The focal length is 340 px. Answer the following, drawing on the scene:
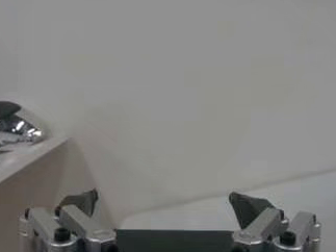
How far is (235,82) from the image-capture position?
0.681m

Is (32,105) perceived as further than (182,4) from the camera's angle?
Yes

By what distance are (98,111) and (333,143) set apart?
1.561 ft

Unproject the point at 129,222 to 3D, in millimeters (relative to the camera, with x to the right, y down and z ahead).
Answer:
(-81, 200, 718)

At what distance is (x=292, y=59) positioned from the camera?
2.178 ft

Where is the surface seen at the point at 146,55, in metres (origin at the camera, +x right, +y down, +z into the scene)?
(-0.045, -0.141, 0.684)

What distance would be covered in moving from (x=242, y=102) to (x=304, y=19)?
19.4 centimetres

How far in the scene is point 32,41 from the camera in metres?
0.695

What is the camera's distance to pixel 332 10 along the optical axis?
25.26 inches

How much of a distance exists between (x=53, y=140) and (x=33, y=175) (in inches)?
5.92

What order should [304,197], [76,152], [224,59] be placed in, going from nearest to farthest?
[304,197]
[224,59]
[76,152]

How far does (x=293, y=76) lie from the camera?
2.196 feet

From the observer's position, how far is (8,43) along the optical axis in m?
0.700

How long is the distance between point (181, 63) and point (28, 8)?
1.100 ft

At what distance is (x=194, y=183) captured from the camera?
2.378ft

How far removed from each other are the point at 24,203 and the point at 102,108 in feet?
0.951

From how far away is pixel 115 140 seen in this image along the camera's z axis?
0.723m

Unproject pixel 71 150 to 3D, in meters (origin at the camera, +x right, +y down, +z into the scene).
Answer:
(-0.210, 0.052, 0.735)

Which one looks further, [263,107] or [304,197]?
[263,107]

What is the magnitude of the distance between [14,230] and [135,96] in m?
0.429

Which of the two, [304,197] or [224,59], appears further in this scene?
[224,59]

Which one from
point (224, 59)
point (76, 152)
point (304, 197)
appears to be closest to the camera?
point (304, 197)

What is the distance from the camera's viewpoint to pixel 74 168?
742 millimetres
